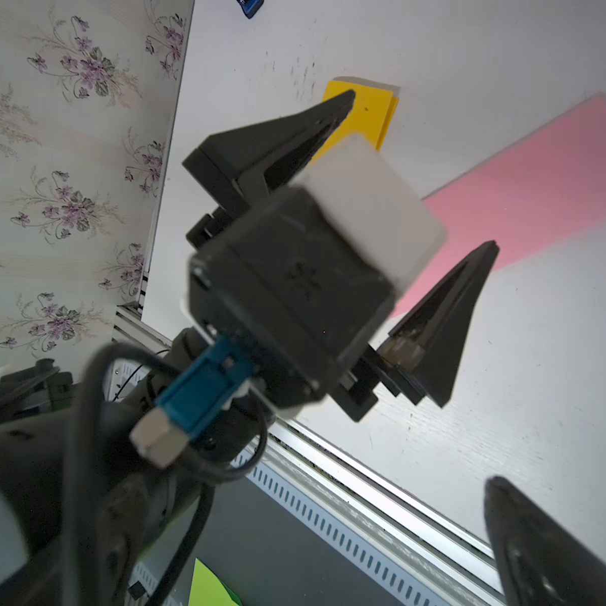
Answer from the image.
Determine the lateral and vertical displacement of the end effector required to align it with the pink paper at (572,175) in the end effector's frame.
In the wrist camera view, aligning the jaws with the pink paper at (572,175) takes a move of 262 millimetres to the right and 41 millimetres up.
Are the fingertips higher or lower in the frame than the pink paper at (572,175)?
The fingertips are lower in the frame.
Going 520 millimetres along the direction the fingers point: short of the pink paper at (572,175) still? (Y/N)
N
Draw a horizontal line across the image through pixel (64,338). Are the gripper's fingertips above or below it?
In the image, the gripper's fingertips are below pixel (64,338).
